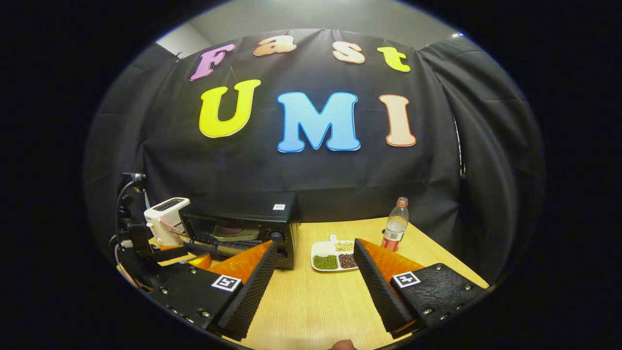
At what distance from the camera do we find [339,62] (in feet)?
1.833

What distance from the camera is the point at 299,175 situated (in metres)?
0.623

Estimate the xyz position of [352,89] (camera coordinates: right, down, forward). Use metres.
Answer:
(0.179, -0.452, 0.578)

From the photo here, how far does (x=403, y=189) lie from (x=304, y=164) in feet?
1.572

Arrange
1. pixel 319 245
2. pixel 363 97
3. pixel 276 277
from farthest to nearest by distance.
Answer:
pixel 363 97 > pixel 319 245 > pixel 276 277

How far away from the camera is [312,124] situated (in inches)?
23.23

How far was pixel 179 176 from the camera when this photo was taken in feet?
2.002

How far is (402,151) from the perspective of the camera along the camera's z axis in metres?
0.620

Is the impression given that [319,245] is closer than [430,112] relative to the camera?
Yes

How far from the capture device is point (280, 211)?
38.0 centimetres

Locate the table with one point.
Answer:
[311,306]

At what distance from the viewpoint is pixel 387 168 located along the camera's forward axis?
0.629 metres

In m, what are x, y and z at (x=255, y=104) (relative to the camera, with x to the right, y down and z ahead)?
(-0.244, -0.360, 0.571)

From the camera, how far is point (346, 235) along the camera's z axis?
557 millimetres

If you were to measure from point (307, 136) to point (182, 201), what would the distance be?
0.594 metres

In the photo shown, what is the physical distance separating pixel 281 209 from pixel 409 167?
60.8 cm

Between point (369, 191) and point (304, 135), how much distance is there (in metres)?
0.381

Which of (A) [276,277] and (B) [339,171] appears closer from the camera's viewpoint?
(A) [276,277]
